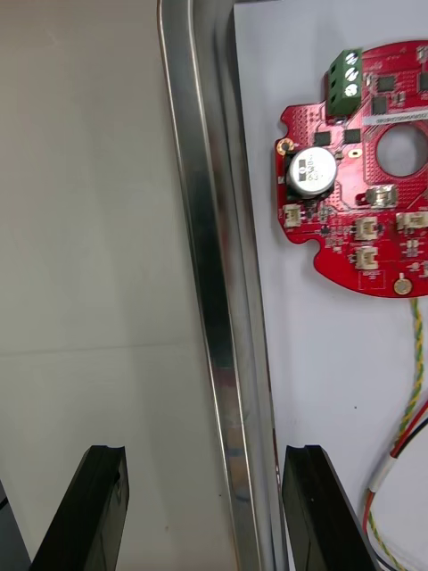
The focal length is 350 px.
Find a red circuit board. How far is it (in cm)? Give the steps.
Position in the image: (352, 202)
Edge pixels: (351, 49), (351, 290)
Apparent size = 290 - 49 = 241 px
Actual size ~ 8.2 cm
Distance from the camera = focal length * actual size / apparent size = 350 * 8.2 / 241 = 11.9 cm
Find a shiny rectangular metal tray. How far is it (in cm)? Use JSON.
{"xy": [209, 268], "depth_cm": 12.6}
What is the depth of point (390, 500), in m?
0.18
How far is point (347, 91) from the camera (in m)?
0.11
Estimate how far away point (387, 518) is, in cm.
18.2
